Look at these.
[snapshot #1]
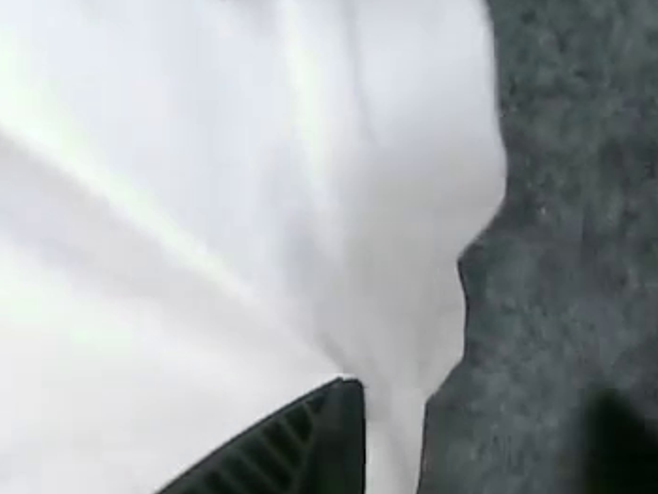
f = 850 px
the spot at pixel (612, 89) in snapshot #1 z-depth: 140 millimetres
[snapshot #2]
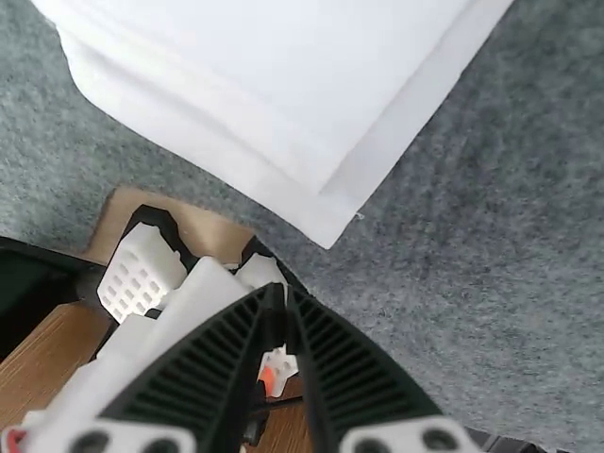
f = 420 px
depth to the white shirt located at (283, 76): 132 millimetres
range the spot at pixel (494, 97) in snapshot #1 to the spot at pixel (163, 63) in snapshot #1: 53 millimetres
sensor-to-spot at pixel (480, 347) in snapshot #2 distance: 177 millimetres
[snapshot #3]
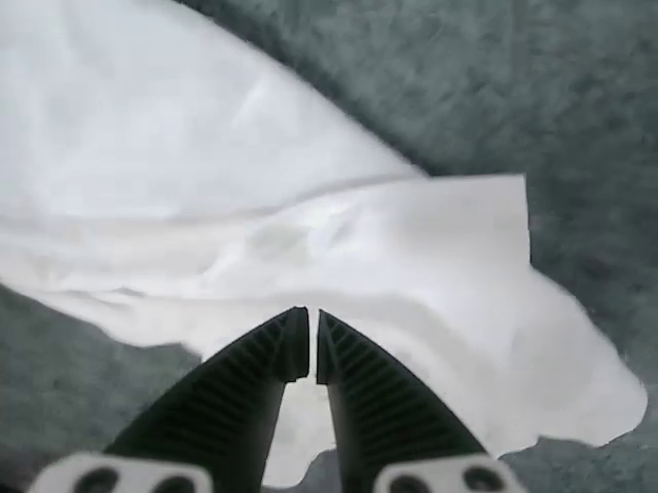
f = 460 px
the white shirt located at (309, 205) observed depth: 171 millimetres
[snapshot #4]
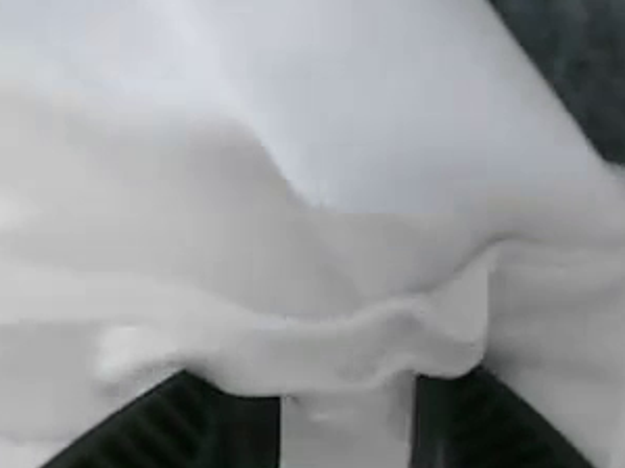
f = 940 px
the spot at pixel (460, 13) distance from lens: 92 millimetres
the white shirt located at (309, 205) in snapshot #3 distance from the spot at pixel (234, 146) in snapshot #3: 34 millimetres
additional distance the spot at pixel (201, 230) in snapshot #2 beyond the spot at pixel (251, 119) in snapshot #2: 50 millimetres
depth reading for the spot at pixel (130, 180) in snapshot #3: 174 millimetres
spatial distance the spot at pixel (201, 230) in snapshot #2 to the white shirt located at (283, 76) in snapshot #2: 87 millimetres
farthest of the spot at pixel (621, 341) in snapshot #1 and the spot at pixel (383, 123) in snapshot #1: the spot at pixel (621, 341) in snapshot #1
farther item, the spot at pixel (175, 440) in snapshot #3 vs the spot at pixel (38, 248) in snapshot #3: the spot at pixel (38, 248) in snapshot #3
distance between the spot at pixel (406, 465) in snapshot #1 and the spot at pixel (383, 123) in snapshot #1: 68 millimetres
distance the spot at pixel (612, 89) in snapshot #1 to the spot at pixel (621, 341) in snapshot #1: 48 millimetres
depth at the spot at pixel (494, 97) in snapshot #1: 140 millimetres
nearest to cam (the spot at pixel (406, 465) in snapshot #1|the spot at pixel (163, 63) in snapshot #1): the spot at pixel (163, 63) in snapshot #1
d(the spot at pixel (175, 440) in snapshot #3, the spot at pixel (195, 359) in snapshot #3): 140 millimetres
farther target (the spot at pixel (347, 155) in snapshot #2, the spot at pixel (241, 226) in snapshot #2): the spot at pixel (241, 226) in snapshot #2
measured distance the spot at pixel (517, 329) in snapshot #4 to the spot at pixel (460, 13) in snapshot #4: 44 millimetres
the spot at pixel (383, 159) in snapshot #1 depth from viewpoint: 136 millimetres
